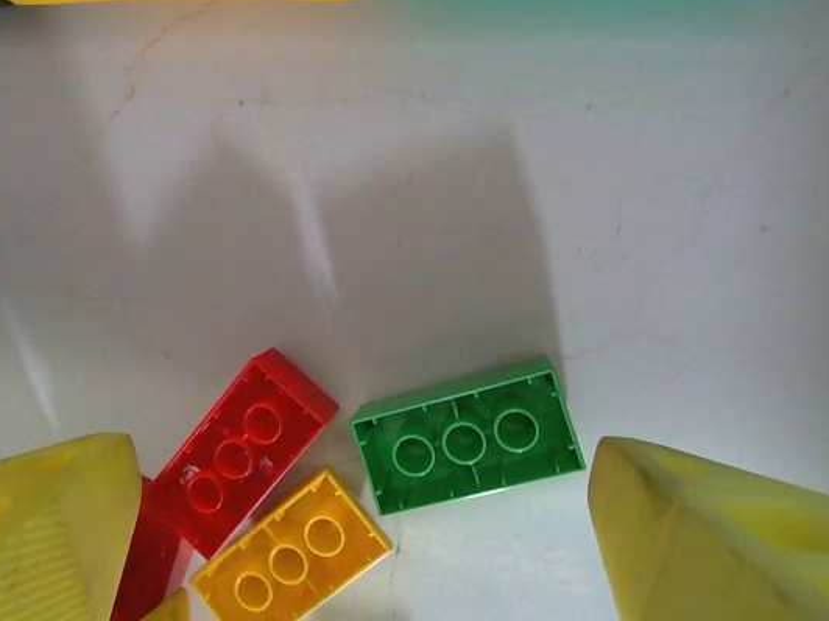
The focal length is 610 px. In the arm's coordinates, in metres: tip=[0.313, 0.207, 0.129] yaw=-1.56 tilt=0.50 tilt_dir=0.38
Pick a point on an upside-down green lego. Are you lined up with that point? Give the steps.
Upside-down green lego: at (468, 435)
Where the gripper would land: (429, 345)
Offset right in the image: about 0.013 m
Offset up in the image: about -0.024 m
Image right, in the arm's axes = (cos(yaw), sin(yaw)) = (cos(-1.56), sin(-1.56)) = (0.011, -1.000)
Image up, in the arm's axes = (-sin(yaw), cos(yaw)) = (1.000, 0.011)
Move = offset right * image right + offset up * image up = 0.013 * (0.011, -1.000) + (-0.024) * (1.000, 0.011) = (-0.024, -0.013) m
New position = tip + move = (0.313, 0.207) + (-0.024, -0.013) = (0.289, 0.194) m
Distance to move = sqrt((-0.024)^2 + (-0.013)^2) = 0.027 m
Lined up (within 0.02 m)? 0.027 >= 0.02, so no
